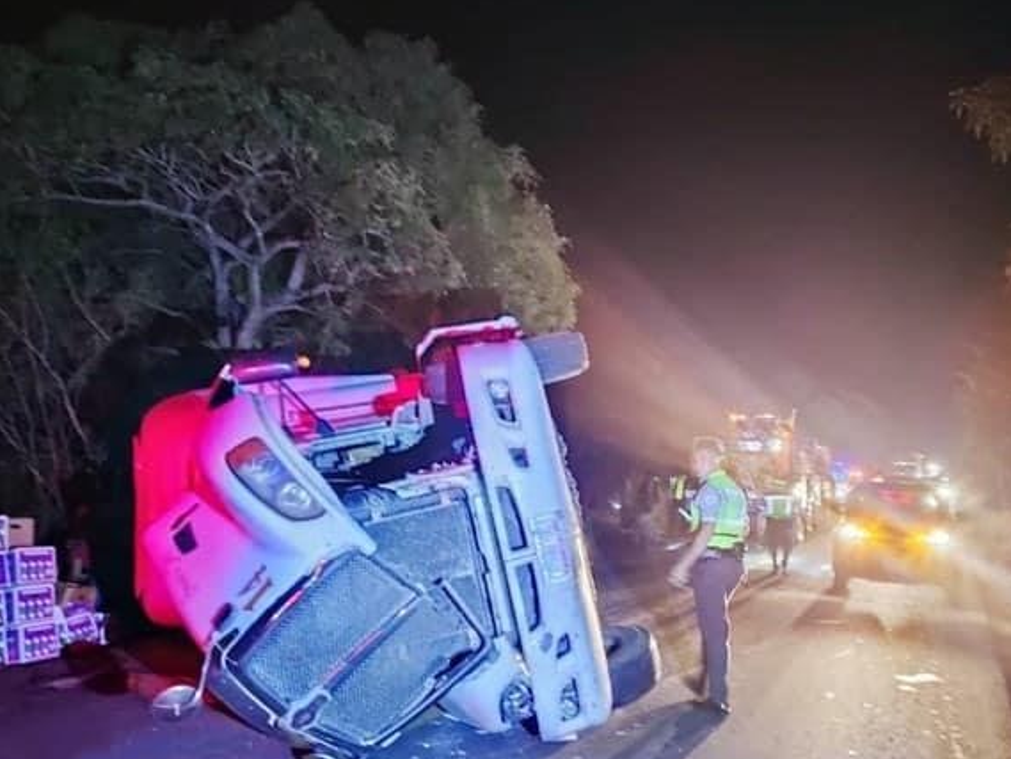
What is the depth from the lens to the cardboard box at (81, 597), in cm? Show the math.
Edges: (59, 595), (99, 596)
Actual span across the line of sight ~ 35.2 cm
Span in pixels = sqrt((99 - 59)**2 + (596 - 595)**2) = 40 px
Focal length ~ 1290 px
Depth = focal length * actual span / span in pixels = 1290 * 35.2 / 40 = 1135.2 cm
